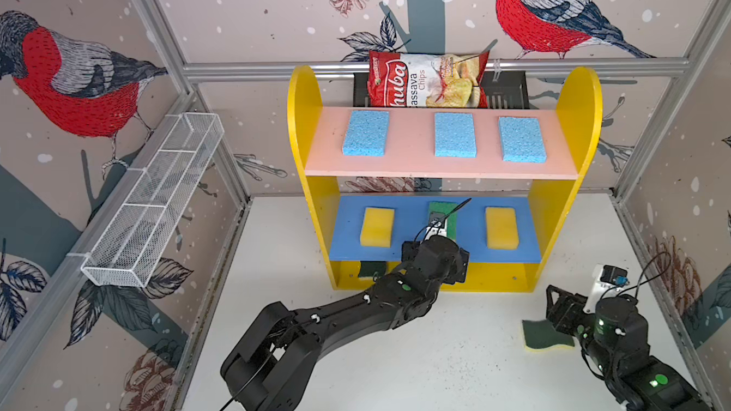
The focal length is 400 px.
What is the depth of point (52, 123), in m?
0.640
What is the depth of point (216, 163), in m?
1.138
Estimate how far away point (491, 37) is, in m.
0.922
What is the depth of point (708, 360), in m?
0.922
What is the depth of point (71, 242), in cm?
65.4
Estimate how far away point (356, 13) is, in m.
0.879
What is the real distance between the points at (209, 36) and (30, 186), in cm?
50.2
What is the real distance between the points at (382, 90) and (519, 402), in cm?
74.4
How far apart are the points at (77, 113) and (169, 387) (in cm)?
60.5
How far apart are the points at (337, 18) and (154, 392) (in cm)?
91.2
